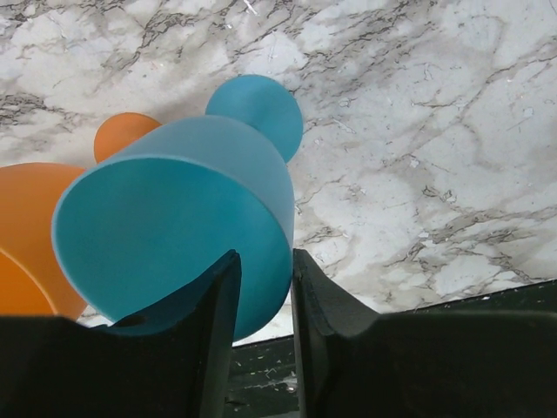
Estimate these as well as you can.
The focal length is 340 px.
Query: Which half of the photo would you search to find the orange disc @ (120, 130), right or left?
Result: left
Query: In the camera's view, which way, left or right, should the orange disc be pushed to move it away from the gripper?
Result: left
